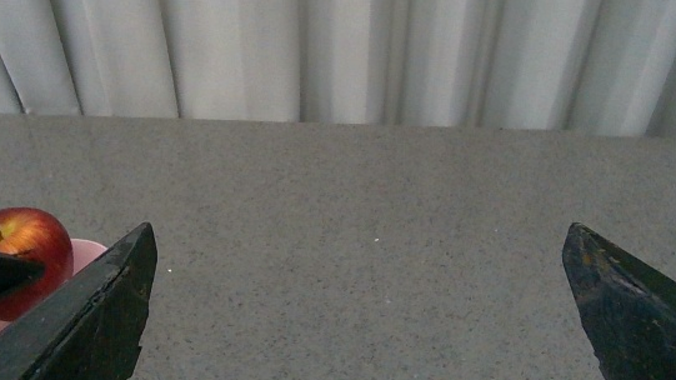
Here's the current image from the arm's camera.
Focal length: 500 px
The straight-line distance between the gripper tips and the apple is 0.349 m.
